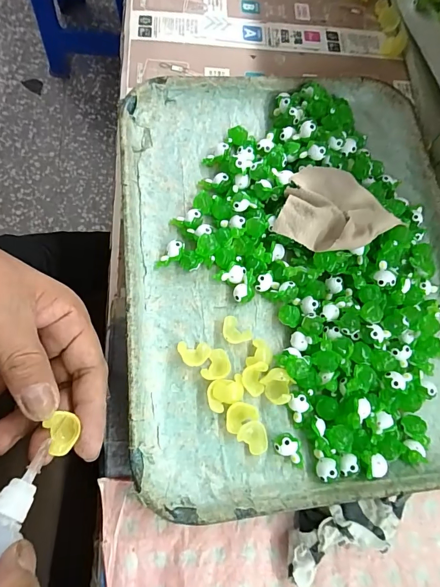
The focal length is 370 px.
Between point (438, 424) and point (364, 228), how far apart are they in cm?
15.4

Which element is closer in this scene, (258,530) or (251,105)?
(258,530)

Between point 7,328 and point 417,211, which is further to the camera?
point 417,211

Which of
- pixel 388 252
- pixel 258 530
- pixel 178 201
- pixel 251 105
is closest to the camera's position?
pixel 258 530

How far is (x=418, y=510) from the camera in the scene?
0.257 m

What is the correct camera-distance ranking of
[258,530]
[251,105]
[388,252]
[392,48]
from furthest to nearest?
[392,48] → [251,105] → [388,252] → [258,530]

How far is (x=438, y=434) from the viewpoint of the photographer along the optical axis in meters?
0.267

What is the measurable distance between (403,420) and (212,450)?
0.137 meters

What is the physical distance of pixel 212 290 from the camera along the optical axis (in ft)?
0.930

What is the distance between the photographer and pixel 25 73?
1.277 metres

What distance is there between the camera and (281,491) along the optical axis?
236 millimetres

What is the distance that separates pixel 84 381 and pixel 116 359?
46mm

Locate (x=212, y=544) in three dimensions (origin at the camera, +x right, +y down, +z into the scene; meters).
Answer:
(-0.005, 0.162, 0.237)

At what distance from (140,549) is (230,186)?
0.267m

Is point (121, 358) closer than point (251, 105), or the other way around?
point (121, 358)

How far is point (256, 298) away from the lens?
0.284 metres

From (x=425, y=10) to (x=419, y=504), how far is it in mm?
481

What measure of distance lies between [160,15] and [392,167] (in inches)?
10.85

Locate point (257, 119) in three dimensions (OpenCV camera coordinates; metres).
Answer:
(0.035, -0.162, 0.340)

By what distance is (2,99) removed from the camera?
1.218m

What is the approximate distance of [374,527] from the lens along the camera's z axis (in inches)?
9.15

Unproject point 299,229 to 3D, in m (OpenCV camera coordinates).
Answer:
(0.059, -0.047, 0.271)

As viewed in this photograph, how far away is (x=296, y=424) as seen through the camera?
0.256 meters
